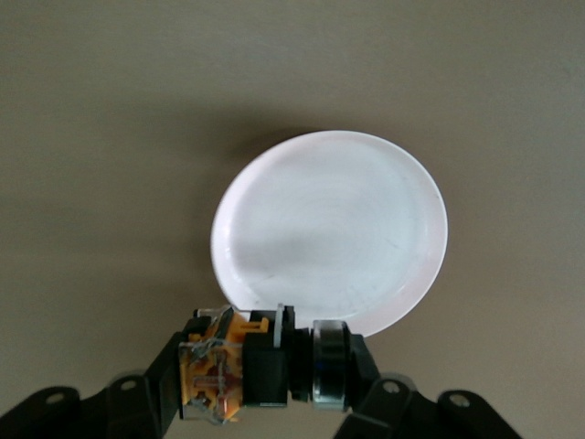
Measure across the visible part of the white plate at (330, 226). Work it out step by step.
Physical size ≈ 18.1 cm
Edge pixels: (216, 216), (445, 244)
Size in the image = √((445 − 216)² + (244 − 216)²) = 231 px
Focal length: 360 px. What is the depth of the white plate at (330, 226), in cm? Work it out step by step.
Distance from the camera = focal length × physical size / size in the image = 360 × 18.1 / 231 = 28.2 cm
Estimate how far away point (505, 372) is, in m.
0.36
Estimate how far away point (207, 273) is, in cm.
30.0
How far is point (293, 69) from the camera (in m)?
0.24
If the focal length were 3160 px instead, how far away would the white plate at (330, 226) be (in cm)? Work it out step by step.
Distance from the camera = focal length × physical size / size in the image = 3160 × 18.1 / 231 = 247.6 cm
